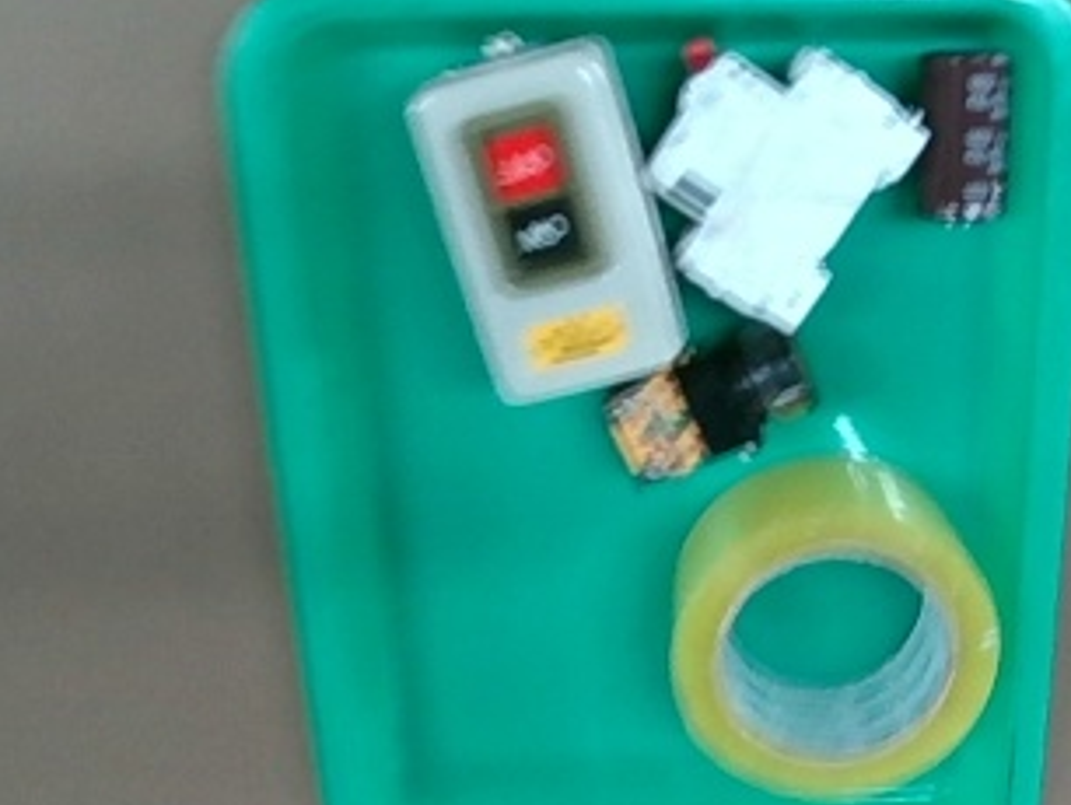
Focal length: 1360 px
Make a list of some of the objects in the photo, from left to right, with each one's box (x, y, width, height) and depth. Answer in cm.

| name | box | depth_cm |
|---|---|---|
| white plastic part | [406, 38, 280, 364] | 38.7 |
| white plastic part | [648, 49, 280, 283] | 40.6 |
| yellow tape roll | [672, 458, 329, 340] | 48.1 |
| black cylindrical capacitor | [920, 52, 92, 172] | 40.7 |

